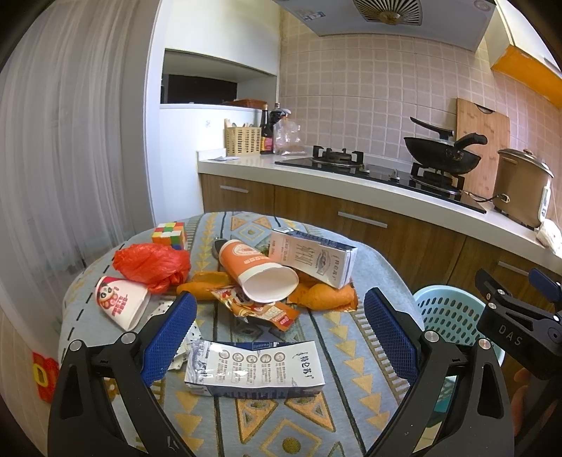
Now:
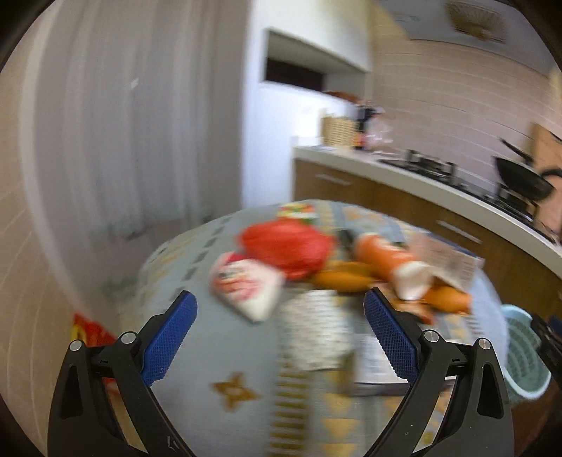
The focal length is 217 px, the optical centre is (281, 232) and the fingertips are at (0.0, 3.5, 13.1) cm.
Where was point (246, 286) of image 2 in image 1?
[116, 302]
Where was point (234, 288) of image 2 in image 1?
[109, 305]
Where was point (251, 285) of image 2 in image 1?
[119, 301]
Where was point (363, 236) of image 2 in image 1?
[226, 244]
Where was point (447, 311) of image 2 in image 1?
[322, 309]
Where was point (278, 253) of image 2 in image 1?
[139, 272]
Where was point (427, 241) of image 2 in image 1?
[290, 240]
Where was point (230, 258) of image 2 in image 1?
[104, 280]
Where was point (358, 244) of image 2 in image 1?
[221, 253]
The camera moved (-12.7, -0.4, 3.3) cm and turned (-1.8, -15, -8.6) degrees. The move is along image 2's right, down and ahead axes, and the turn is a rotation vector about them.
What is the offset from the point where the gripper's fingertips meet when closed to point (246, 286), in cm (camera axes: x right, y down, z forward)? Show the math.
Same point in image 1: (116, 302)
Lens distortion: too large to triangulate
Depth ≈ 23.5 cm
Right of the camera ≈ -4.0 cm
Down from the camera ≈ 6.1 cm
From the fingertips = (right, down, depth) − fingertips = (-4.0, 6.1, 23.5) − (0.0, 3.5, 13.1) = (-4.0, 2.6, 10.4) cm
Between the fingers? no
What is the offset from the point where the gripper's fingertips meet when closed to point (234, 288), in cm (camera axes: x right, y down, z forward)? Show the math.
Same point in image 1: (109, 305)
Lens distortion: too large to triangulate
Depth ≈ 23.2 cm
Right of the camera ≈ -5.3 cm
Down from the camera ≈ 6.2 cm
From the fingertips = (right, down, depth) − fingertips = (-5.3, 6.2, 23.2) − (0.0, 3.5, 13.1) = (-5.3, 2.7, 10.1) cm
Between the fingers? no
